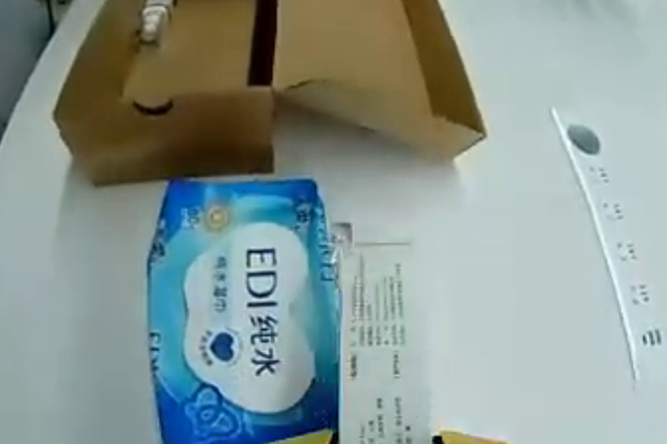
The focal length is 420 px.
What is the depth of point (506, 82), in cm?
40.8
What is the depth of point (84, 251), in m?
0.253
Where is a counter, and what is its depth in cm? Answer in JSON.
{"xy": [546, 279], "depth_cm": 31.7}
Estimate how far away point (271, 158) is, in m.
0.288
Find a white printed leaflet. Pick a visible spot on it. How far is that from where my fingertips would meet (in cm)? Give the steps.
Where the fingertips would meet: pixel (422, 422), depth ≈ 12.8 cm
White printed leaflet: pixel (383, 379), depth ≈ 11.5 cm
Forward = object depth - fingertip depth = 11.5 - 12.8 = -1.3 cm
Right of the fingertips ≈ -1.3 cm
Down from the fingertips ≈ -1.9 cm
Distance = sqrt(forward^2 + right^2 + down^2) = sqrt((-1.3)^2 + (-1.3)^2 + (-1.9)^2) = 2.6 cm
